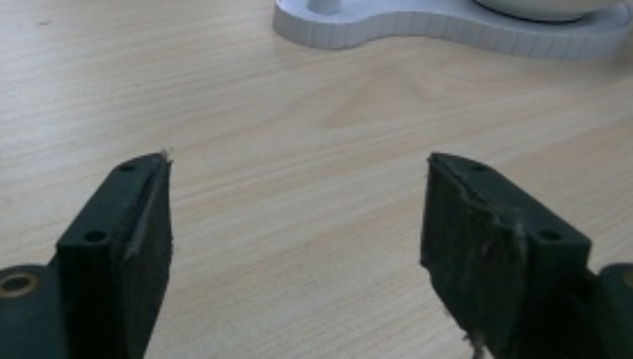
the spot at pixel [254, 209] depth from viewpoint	17.7cm
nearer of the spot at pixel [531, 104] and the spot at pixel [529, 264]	the spot at pixel [529, 264]
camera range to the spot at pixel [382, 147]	21.6cm
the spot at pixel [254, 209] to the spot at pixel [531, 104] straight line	16.3cm
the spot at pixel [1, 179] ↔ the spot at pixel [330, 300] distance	12.4cm
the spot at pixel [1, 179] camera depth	16.8cm
